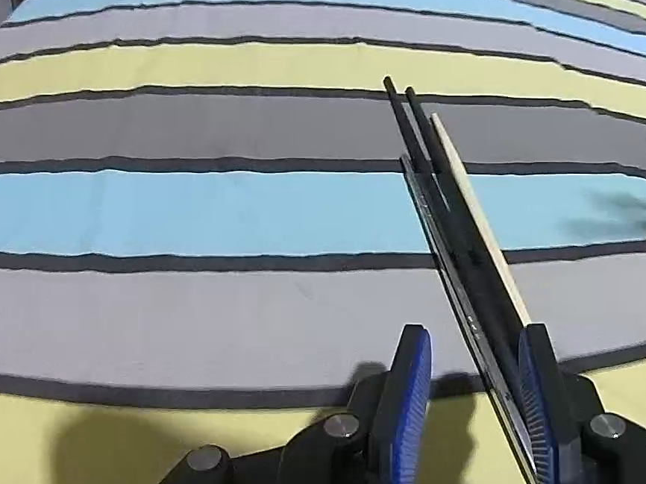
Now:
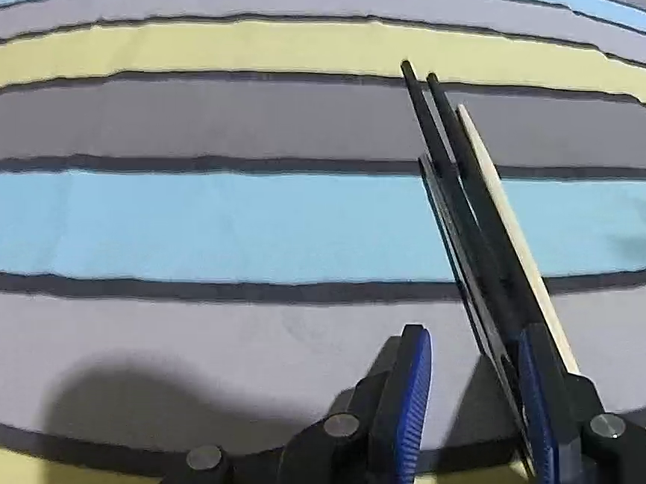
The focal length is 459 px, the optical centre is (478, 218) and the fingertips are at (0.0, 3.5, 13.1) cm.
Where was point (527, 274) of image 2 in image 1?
[490, 252]
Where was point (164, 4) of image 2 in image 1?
[174, 27]
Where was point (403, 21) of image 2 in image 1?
[384, 42]
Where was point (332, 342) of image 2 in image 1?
[335, 300]
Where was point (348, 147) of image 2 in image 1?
[341, 149]
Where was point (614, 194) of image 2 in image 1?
[566, 185]
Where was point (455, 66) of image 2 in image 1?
[429, 81]
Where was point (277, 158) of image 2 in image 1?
[284, 159]
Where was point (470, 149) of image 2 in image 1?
[442, 150]
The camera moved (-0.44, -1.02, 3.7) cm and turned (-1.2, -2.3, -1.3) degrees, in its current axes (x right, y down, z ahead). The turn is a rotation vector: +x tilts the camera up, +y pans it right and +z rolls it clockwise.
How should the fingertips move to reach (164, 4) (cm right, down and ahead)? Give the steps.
Same point in image 1: (174, 27)
Lens distortion: too large to triangulate
Depth by eye ≈ 19.0 cm
Right of the camera ≈ -17.5 cm
Down from the camera ≈ -11.9 cm
Offset = (right, down, depth) − fingertips = (-17.5, -11.9, 19.0) − (0.0, 3.5, 13.1) = (-17.5, -15.4, 5.9) cm
Is that point where the fingertips would close? no
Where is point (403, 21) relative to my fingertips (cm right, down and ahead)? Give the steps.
Same point in image 1: (384, 42)
Lens distortion: too large to triangulate
Depth by eye ≈ 22.9 cm
Right of the camera ≈ -4.1 cm
Down from the camera ≈ -10.7 cm
Offset = (right, down, depth) − fingertips = (-4.1, -10.7, 22.9) − (0.0, 3.5, 13.1) = (-4.1, -14.2, 9.8) cm
Is that point where the fingertips would close? no
